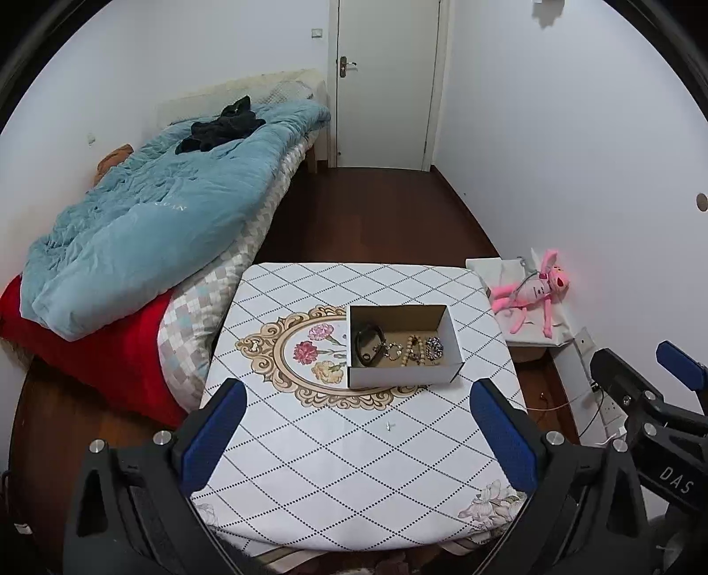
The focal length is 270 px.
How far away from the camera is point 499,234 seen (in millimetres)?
1263

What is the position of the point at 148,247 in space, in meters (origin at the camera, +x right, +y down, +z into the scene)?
(-0.424, -0.109, 0.424)

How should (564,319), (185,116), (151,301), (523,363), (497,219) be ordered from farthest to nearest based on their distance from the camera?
(185,116) → (497,219) → (523,363) → (564,319) → (151,301)

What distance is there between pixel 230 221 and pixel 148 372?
402 mm

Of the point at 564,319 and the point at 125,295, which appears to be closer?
the point at 125,295

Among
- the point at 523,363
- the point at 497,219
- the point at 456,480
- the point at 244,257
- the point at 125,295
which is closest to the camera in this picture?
the point at 456,480

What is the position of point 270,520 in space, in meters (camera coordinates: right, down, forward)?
(-0.119, 0.303, 0.268)

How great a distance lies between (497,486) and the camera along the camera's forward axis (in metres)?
0.301

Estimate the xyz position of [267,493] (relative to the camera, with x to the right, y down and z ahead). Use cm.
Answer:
(-12.6, 27.3, 29.7)

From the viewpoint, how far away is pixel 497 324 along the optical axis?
51.9 centimetres

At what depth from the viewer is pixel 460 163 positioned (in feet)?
5.379

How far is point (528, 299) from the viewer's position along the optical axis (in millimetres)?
860

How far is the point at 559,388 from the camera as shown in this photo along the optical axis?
776mm

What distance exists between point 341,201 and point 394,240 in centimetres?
55.1

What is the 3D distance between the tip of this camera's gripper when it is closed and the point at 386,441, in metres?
0.294

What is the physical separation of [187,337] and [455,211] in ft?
5.908

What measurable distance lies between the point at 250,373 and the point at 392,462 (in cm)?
27.3

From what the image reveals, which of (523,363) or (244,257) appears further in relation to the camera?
(523,363)

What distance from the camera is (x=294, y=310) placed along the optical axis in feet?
1.741

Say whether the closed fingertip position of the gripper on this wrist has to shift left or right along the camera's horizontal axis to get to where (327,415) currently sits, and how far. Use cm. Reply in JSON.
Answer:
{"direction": "left", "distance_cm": 4.4}

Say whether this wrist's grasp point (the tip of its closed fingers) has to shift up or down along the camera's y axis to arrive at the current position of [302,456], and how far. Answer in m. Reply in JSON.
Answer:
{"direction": "down", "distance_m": 0.192}

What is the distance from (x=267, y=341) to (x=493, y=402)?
1.464ft

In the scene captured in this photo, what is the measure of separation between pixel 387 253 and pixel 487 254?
0.586 m

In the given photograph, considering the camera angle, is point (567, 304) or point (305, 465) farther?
point (567, 304)

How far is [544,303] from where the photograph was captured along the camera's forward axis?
0.831 meters

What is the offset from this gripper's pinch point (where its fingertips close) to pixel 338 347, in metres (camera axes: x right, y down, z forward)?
(-0.032, 0.049, 0.345)

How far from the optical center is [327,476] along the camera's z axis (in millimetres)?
323
